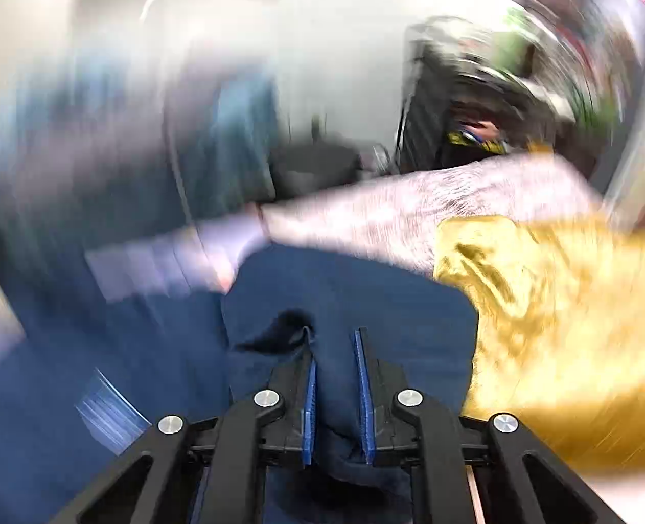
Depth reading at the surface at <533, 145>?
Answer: Its depth is about 651 mm.
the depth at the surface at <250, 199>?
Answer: The depth is 964 mm.
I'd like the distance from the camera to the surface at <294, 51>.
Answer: Roughly 1179 mm.
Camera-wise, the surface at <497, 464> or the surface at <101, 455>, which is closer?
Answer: Pretty sure it's the surface at <497, 464>.
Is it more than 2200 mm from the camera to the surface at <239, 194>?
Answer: Nope
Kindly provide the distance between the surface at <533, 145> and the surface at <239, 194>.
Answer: approx 856 mm
